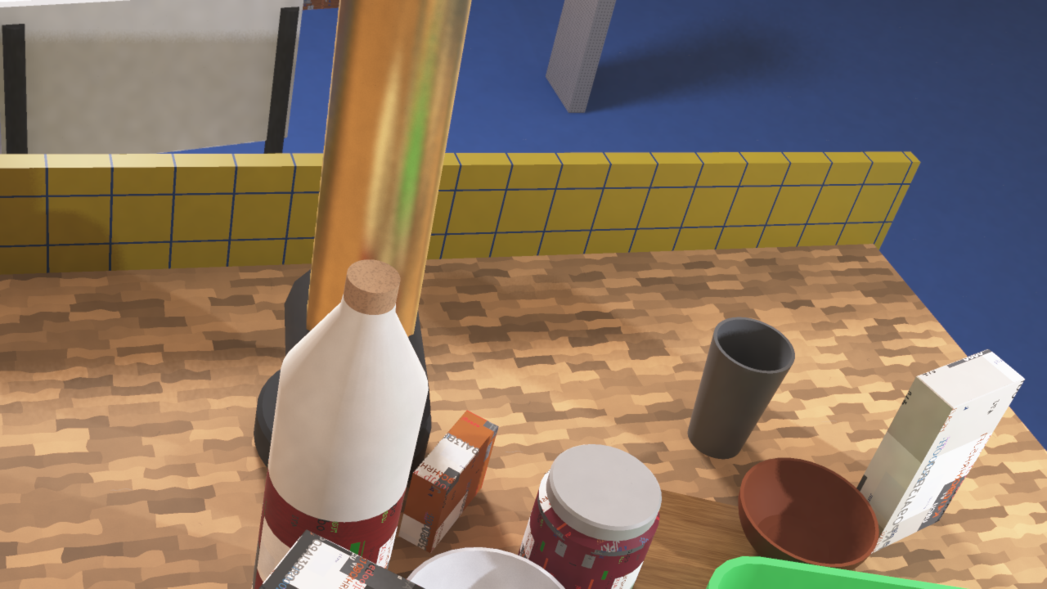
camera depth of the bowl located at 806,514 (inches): 42.9
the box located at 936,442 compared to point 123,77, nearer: box located at 936,442
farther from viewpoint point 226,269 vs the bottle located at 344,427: point 226,269
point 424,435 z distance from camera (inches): 40.6
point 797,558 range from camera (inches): 39.2
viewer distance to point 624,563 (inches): 36.2
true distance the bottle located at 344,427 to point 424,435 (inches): 11.7
